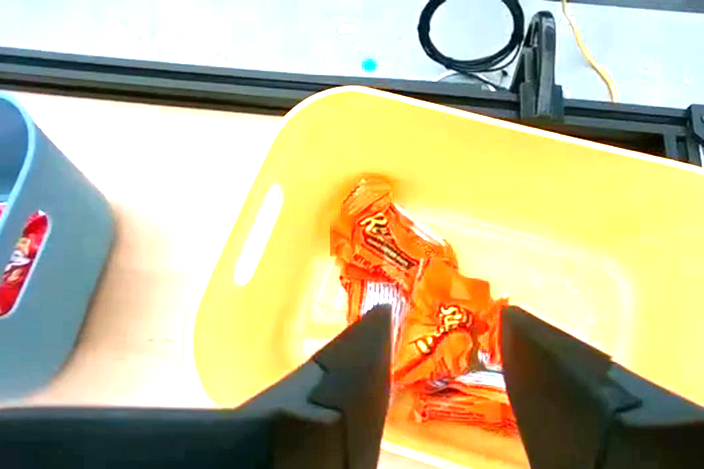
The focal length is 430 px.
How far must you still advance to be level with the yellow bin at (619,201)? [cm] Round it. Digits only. 10
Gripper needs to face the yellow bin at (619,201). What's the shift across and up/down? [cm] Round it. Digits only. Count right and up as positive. +9, +0
